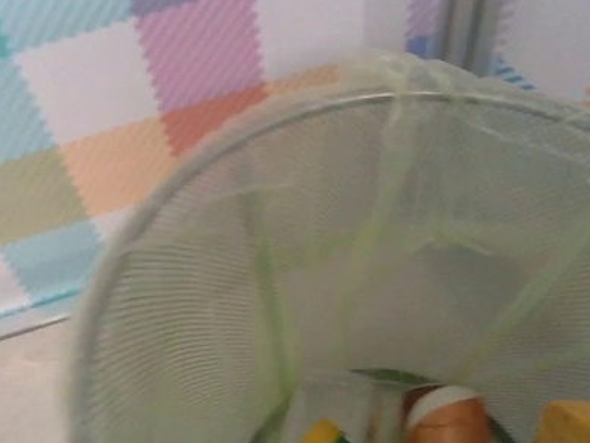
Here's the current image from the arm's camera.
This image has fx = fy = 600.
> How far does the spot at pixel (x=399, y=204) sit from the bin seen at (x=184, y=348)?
13.7 cm
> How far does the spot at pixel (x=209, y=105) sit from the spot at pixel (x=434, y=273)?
22.9 cm
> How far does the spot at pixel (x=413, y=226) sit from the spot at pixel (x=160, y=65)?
22.7 cm
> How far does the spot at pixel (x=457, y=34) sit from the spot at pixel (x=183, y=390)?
35.8 cm
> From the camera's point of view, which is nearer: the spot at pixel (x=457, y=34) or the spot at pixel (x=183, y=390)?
the spot at pixel (x=183, y=390)
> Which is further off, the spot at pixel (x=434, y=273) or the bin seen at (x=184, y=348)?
the spot at pixel (x=434, y=273)
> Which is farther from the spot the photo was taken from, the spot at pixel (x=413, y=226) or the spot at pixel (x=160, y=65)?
the spot at pixel (x=160, y=65)
